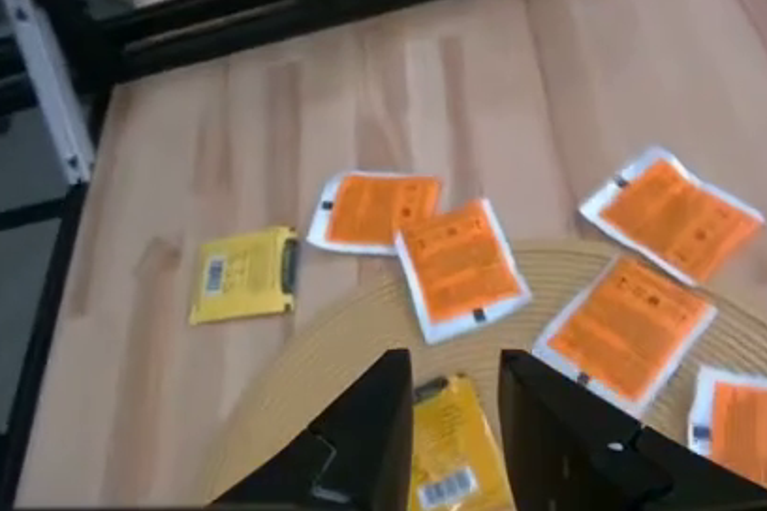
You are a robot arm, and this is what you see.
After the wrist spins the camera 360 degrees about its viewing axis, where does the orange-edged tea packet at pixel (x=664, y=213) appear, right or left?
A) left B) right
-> B) right
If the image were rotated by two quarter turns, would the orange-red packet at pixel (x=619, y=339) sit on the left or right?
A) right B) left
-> B) left
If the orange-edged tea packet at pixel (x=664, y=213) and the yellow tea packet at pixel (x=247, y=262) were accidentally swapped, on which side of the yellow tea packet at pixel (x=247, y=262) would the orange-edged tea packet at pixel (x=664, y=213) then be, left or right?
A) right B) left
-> B) left
